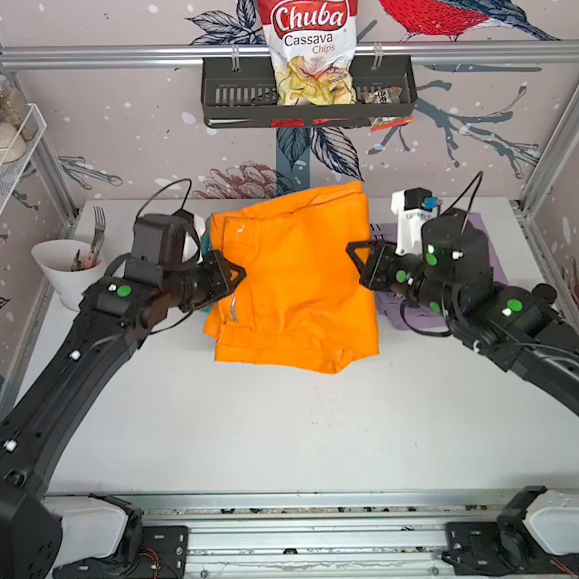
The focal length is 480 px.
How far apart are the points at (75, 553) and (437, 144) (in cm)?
106.5
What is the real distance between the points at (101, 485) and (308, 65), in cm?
81.6
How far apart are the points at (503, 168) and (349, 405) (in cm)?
73.8
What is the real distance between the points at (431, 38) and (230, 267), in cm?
63.7
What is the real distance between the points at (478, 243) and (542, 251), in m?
0.822
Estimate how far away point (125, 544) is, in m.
0.656
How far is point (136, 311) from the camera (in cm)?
53.2
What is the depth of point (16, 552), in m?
0.394
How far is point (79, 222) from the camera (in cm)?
123.2
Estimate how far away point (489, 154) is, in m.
1.194
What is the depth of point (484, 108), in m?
1.100
